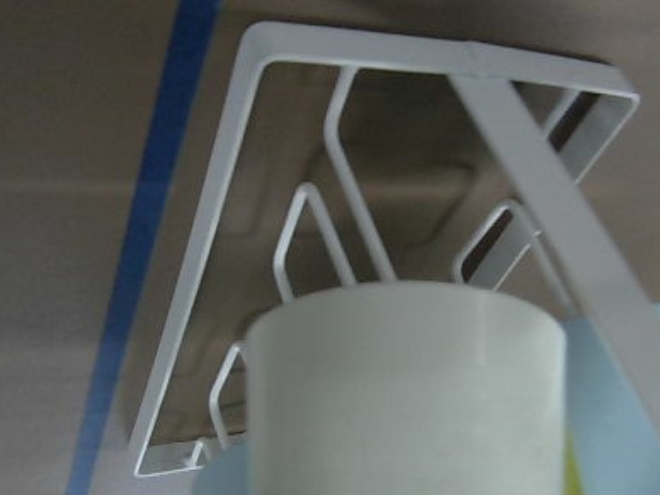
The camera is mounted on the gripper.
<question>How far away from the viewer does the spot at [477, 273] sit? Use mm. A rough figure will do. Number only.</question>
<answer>324</answer>
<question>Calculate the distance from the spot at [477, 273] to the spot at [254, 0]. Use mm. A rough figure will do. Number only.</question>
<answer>163</answer>
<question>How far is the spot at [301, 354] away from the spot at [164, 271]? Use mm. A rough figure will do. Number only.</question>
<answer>128</answer>
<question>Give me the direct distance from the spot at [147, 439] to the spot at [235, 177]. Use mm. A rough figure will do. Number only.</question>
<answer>141</answer>
